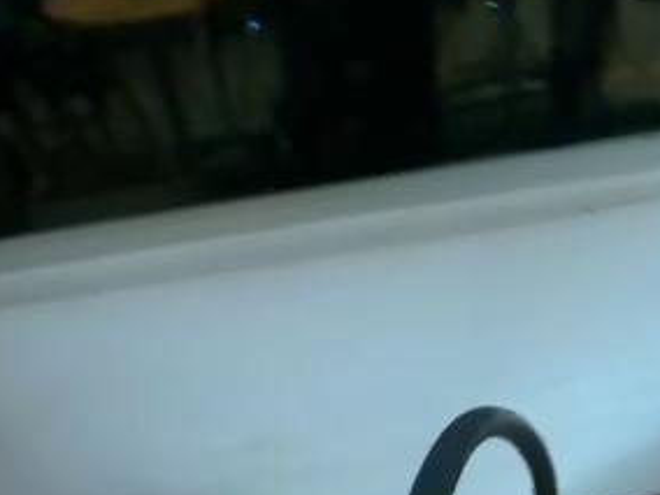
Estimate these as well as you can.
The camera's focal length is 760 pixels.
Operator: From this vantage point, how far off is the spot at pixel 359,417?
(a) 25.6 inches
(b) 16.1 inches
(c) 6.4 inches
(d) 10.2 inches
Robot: a
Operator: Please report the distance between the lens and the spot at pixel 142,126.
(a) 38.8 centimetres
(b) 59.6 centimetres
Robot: b
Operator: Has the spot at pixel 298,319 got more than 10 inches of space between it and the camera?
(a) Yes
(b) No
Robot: a
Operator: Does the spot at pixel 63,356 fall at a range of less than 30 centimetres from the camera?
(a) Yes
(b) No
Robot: b
